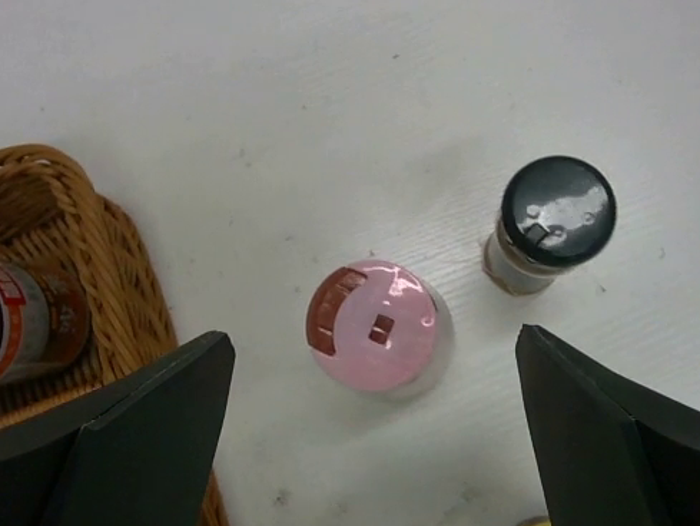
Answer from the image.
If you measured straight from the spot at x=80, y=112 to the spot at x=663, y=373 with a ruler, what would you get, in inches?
approximately 14.3 inches
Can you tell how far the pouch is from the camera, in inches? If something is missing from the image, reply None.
None
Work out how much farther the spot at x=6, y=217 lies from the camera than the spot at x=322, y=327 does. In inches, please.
approximately 4.5 inches
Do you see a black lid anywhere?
yes
